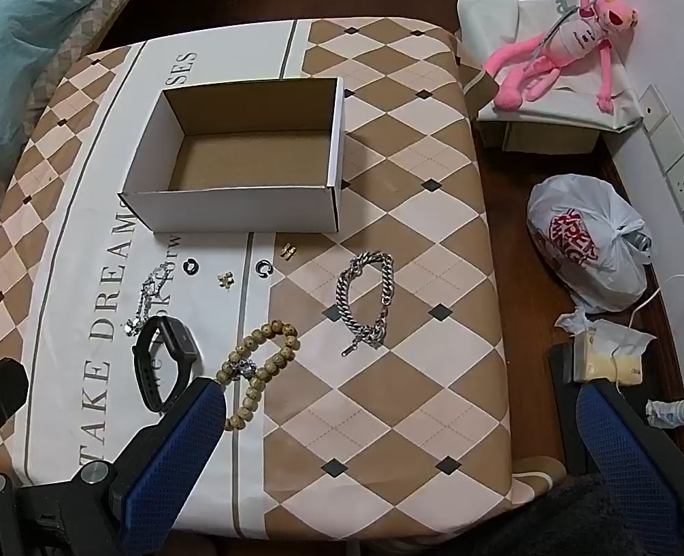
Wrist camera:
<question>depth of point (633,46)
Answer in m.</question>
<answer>Approximately 0.622 m.</answer>
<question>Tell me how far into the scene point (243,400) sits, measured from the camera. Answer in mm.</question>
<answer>Approximately 312 mm.</answer>
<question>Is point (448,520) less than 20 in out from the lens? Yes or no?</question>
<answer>Yes.</answer>
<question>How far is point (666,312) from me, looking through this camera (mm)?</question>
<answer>Approximately 661 mm.</answer>
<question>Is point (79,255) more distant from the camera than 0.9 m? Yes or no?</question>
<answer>No.</answer>
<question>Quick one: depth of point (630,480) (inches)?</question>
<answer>Approximately 2.8 in.</answer>
